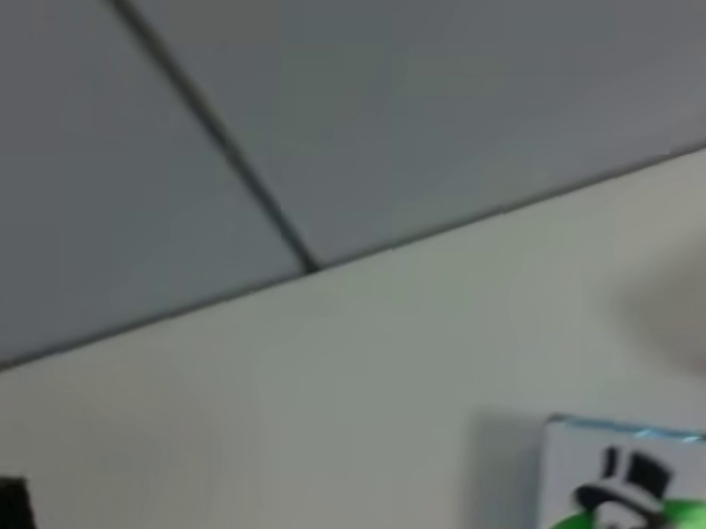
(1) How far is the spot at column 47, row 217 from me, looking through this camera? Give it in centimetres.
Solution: 34.1 cm
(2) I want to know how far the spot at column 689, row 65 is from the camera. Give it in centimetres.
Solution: 37.1 cm
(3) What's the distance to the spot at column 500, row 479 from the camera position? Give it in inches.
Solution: 13.2 in
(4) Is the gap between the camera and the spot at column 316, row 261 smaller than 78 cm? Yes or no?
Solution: yes
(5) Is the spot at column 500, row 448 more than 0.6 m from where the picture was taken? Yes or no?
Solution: no
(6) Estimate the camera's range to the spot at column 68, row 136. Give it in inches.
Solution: 12.1 in
